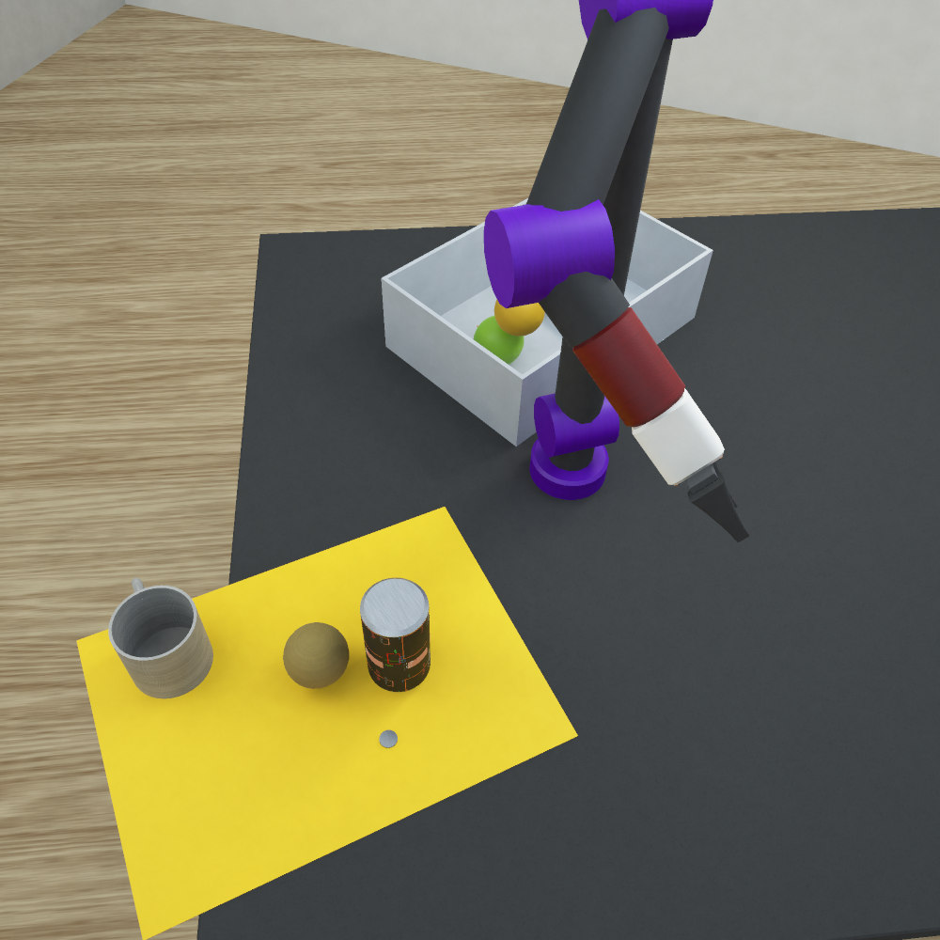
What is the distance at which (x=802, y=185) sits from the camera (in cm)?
319.3

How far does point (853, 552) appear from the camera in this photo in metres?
1.04

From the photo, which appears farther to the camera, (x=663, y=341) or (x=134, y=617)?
(x=663, y=341)

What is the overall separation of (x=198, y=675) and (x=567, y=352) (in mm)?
510

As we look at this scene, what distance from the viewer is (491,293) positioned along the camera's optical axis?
133.7 cm

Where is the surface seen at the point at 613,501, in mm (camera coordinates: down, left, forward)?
(39, -176, 1087)

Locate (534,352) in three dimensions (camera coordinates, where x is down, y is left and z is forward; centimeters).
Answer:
(-16.7, -9.1, 125.5)

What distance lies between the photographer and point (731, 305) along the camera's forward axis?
1335 mm

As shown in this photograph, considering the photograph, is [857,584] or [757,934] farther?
[857,584]

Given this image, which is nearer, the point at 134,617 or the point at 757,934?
the point at 757,934

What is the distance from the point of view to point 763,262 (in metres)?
1.41

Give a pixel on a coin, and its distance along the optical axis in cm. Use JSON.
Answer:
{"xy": [388, 739], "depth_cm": 88.2}

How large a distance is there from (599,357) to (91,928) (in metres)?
1.50

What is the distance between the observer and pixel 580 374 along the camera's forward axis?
0.95m

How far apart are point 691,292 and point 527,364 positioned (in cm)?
25.6

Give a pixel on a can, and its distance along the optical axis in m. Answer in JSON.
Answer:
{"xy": [396, 634], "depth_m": 0.825}

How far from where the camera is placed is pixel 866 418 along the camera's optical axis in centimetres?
118.8

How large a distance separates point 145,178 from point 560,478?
8.654ft

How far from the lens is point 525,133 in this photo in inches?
133.22
